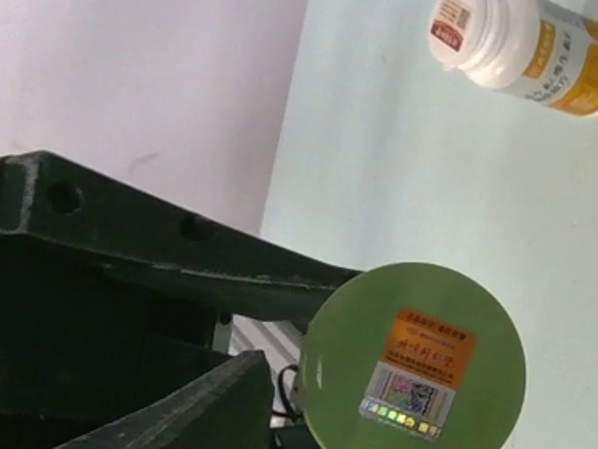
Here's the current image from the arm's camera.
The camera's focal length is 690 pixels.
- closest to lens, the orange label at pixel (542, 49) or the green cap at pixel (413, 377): the green cap
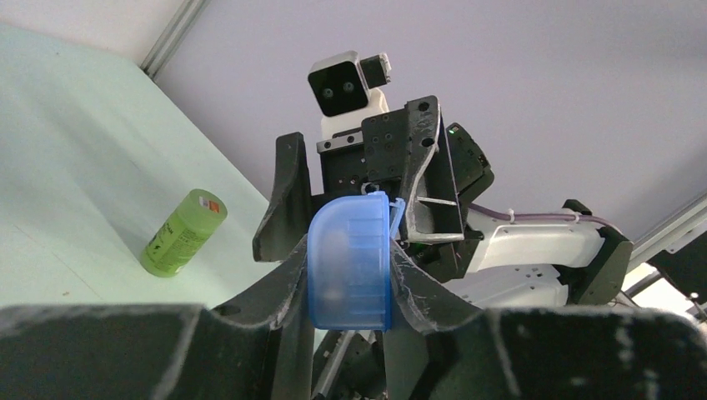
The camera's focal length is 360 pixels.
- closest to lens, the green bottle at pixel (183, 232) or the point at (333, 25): the green bottle at pixel (183, 232)
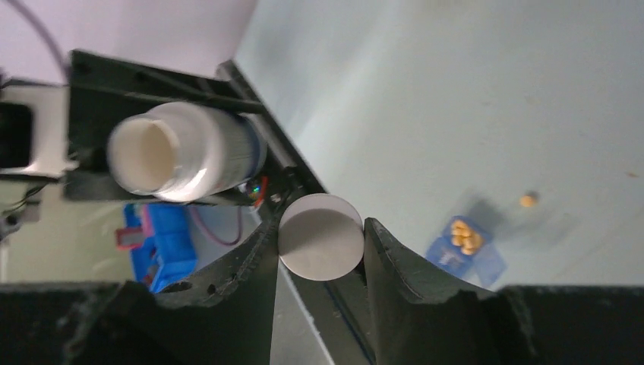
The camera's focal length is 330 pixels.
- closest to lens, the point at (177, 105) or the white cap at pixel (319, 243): the white cap at pixel (319, 243)
